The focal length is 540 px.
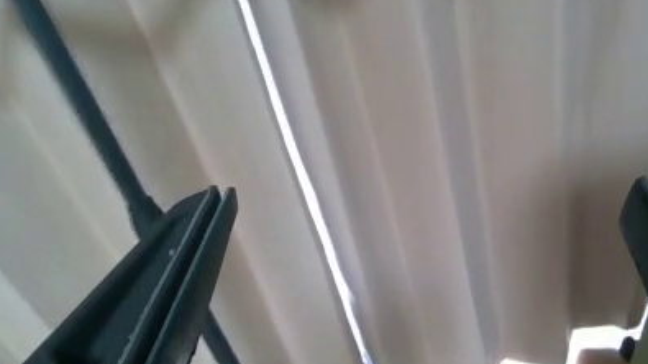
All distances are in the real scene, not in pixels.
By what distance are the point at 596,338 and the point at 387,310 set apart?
0.541m

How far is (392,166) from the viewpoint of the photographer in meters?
0.737

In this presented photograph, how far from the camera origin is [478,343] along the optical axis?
957mm

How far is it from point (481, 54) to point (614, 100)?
0.825ft

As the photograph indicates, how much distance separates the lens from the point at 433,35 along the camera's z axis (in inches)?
25.08

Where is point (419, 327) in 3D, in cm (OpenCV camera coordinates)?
(17.1, 26.2, 93.8)

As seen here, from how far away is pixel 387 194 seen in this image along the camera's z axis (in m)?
0.760

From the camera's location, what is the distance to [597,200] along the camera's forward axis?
86.0 centimetres

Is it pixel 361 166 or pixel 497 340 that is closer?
pixel 361 166

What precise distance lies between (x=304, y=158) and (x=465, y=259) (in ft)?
1.138

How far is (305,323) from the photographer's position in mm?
853

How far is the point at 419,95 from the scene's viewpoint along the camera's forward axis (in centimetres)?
67.6

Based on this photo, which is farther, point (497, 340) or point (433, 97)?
point (497, 340)

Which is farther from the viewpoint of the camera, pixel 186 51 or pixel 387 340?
pixel 387 340

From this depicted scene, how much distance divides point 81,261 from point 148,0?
336 millimetres

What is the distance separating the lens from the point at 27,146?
625mm

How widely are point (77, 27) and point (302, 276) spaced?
419 mm

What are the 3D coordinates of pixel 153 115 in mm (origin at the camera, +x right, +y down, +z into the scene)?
(-191, -74, 637)

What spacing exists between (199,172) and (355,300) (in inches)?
11.91

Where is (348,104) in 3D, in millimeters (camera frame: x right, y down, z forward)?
(31, -94, 661)

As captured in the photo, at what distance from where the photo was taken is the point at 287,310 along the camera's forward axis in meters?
0.845
